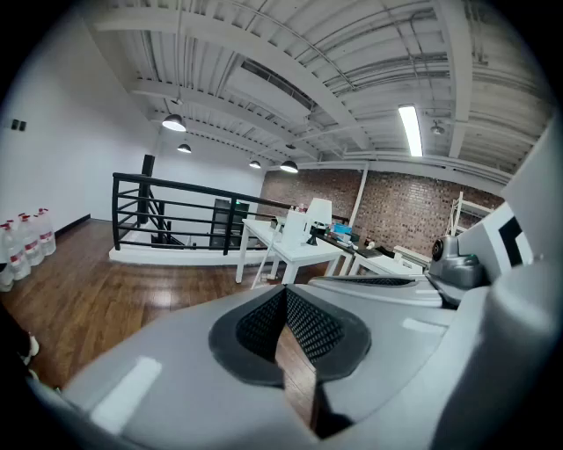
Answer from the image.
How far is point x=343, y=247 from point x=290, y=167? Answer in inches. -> 111.5 inches
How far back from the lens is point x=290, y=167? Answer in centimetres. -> 344.1 centimetres
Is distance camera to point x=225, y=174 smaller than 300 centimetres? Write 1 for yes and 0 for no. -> 0
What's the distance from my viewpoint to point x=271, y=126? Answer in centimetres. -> 308.8 centimetres
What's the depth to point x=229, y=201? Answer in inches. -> 258.1 inches
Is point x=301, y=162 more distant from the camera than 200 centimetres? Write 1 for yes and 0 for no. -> 1
